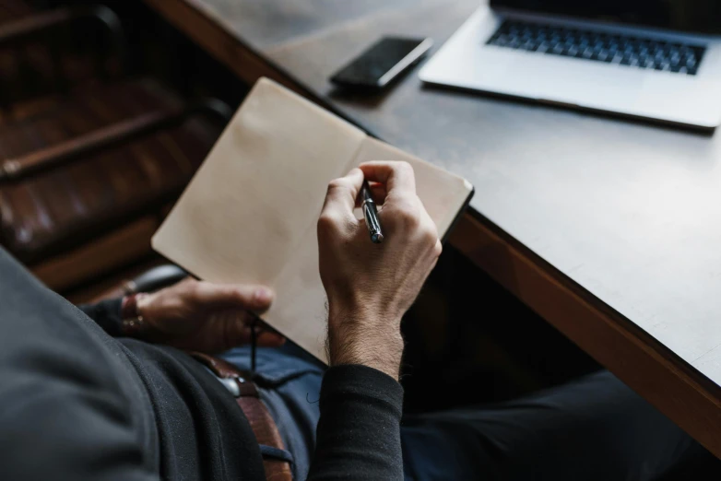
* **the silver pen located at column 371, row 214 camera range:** 94 cm
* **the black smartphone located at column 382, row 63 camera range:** 122 cm
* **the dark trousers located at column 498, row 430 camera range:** 107 cm
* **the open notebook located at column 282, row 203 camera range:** 107 cm
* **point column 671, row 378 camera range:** 90 cm
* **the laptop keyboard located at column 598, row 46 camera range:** 118 cm
